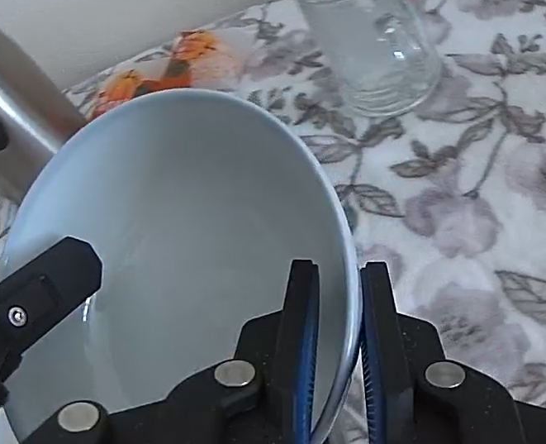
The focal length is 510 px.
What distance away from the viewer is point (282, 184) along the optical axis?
0.428 ft

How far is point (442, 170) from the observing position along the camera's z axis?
0.329 metres

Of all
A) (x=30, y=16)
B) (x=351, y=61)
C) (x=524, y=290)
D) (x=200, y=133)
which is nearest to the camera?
(x=200, y=133)

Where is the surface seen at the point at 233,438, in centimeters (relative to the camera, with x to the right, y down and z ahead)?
(-0.7, 3.3, 7.3)

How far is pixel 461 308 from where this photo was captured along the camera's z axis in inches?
11.03

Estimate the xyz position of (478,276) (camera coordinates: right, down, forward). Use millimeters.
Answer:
(120, 35, 284)

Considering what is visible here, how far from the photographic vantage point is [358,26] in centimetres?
30.6

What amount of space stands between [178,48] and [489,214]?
338 millimetres

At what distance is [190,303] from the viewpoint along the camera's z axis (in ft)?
0.500

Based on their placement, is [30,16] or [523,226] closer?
[523,226]

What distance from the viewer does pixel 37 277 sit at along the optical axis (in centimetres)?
13.0

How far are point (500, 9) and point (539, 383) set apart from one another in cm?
30.7

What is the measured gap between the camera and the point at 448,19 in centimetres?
39.4

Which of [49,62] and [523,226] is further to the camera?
[49,62]

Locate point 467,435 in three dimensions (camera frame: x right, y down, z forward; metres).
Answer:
(0.027, 0.031, 0.065)

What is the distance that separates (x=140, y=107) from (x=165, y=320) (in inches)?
2.56

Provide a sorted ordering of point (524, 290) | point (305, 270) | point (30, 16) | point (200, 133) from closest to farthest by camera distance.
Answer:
point (305, 270) → point (200, 133) → point (524, 290) → point (30, 16)

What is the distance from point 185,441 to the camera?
0.067 meters

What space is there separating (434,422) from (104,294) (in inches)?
4.80

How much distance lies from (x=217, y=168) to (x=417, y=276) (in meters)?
0.197

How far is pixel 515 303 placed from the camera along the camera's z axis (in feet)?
0.873

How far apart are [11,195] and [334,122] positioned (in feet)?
1.115

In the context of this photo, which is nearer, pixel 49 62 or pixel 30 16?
pixel 30 16
